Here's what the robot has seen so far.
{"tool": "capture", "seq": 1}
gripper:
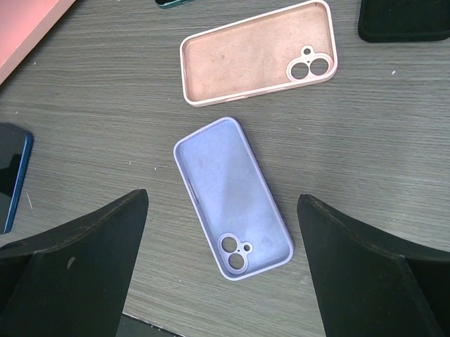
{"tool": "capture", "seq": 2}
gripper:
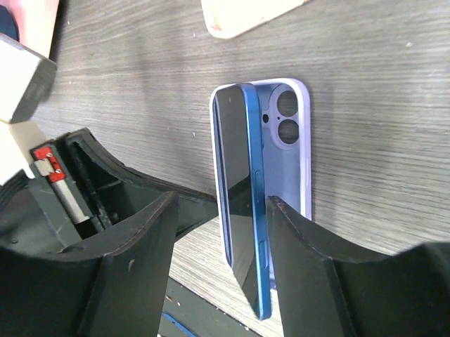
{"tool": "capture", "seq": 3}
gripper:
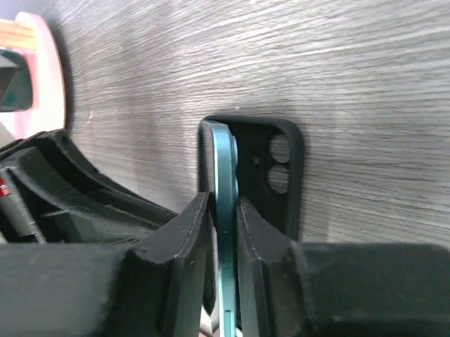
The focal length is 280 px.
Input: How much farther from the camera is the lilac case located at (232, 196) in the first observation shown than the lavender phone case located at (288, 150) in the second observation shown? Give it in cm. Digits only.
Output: 9.6
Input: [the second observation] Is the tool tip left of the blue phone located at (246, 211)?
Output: yes
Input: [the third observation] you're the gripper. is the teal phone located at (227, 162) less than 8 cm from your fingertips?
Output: yes
